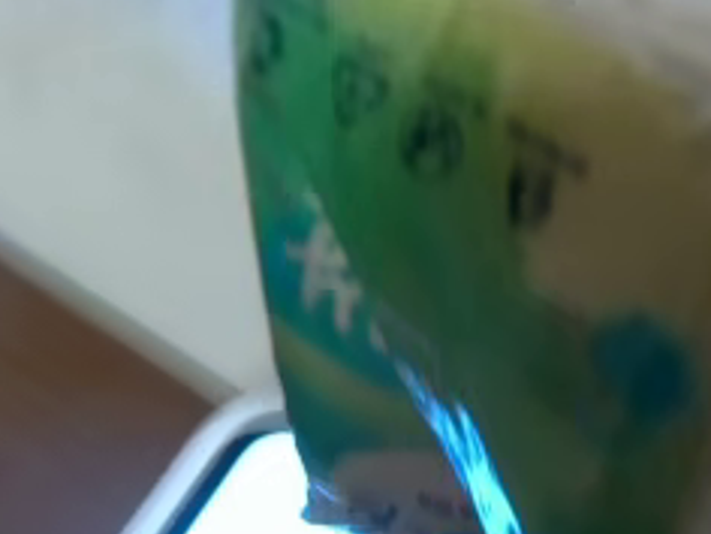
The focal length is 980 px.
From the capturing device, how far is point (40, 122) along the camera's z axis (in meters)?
0.33

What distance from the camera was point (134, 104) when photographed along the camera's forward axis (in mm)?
302

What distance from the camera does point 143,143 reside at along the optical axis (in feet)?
1.02

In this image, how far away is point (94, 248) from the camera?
0.35m

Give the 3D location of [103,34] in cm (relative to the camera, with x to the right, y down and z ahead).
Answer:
(-6.7, -6.4, 29.0)

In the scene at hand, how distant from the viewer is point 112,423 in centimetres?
35.5

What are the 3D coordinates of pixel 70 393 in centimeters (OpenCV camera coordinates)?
(-9.2, 4.3, 35.8)

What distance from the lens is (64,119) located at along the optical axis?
1.051 ft

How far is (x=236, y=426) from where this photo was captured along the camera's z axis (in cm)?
27.3

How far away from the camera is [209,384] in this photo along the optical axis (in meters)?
0.37

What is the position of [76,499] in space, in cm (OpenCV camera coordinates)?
(-8.5, 7.4, 33.8)

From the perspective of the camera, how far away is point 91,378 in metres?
0.36
